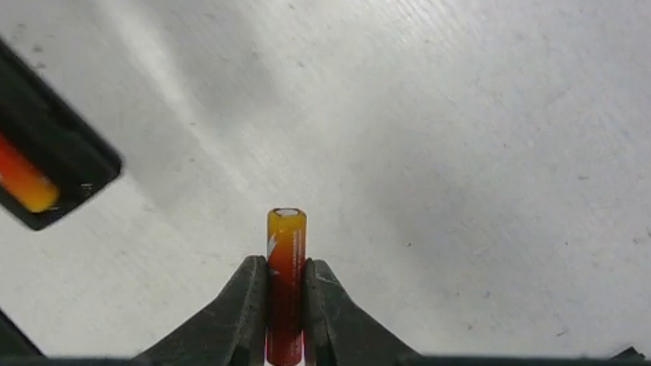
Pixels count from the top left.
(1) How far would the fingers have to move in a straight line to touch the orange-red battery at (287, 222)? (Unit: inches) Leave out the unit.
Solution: 0.8
